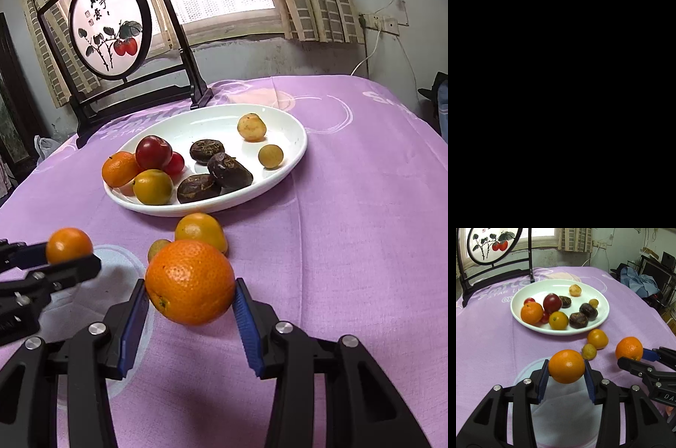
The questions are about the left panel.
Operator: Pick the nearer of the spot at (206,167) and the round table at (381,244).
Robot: the round table at (381,244)
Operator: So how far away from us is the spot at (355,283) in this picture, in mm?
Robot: 138 millimetres
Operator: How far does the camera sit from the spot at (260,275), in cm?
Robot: 16.4 centimetres
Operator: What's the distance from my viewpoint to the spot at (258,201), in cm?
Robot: 21.7 centimetres
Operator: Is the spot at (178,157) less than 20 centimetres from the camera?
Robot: nope
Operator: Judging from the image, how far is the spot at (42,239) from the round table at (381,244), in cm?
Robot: 39.6 centimetres
